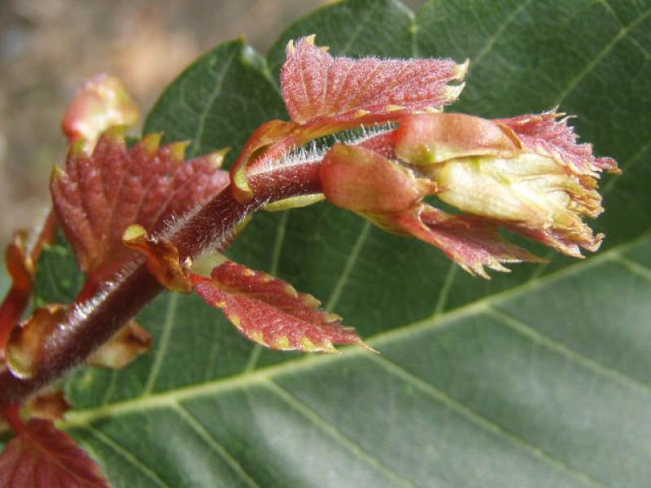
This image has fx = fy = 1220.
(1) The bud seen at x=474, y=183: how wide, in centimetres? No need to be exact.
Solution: 1 centimetre
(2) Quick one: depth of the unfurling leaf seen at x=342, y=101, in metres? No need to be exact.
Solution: 0.09 metres
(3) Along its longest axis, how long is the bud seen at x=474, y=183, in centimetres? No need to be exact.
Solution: 2 centimetres
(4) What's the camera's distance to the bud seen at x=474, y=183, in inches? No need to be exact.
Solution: 3 inches
